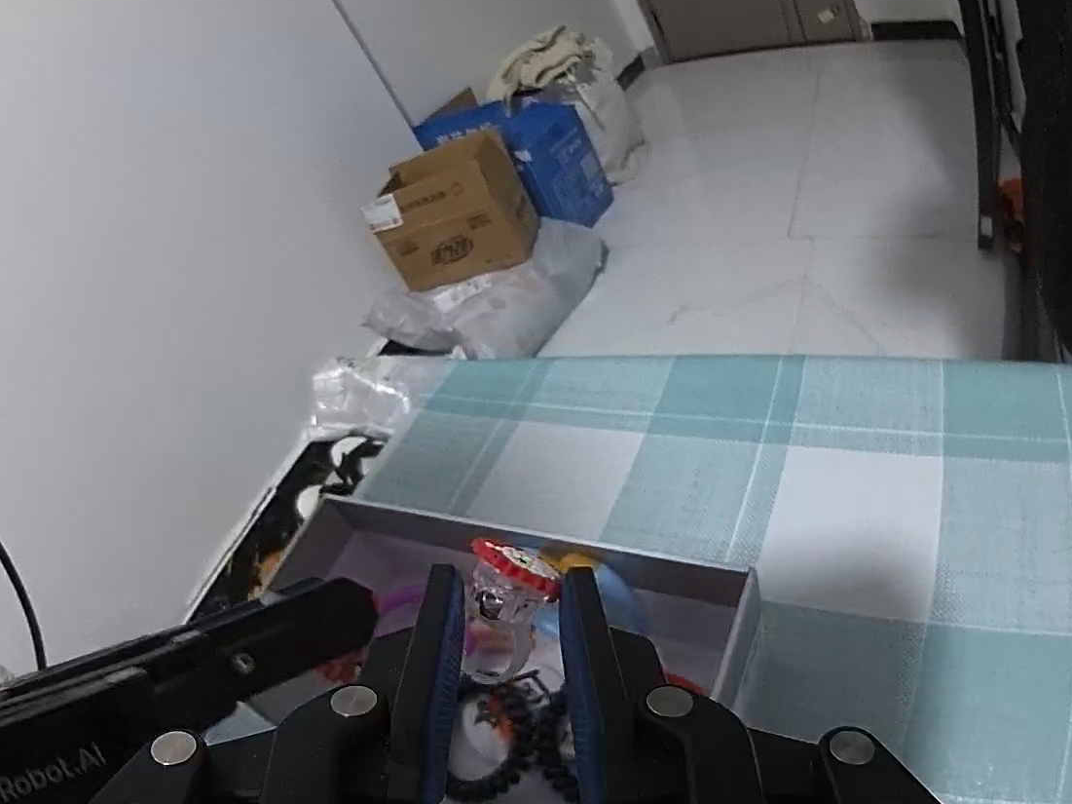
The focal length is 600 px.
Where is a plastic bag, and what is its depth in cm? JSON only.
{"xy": [510, 312], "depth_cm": 103.4}
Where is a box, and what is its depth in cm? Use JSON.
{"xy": [451, 215], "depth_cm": 103.3}
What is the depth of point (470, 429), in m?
0.341
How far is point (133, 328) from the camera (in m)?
0.811
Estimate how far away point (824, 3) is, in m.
1.565
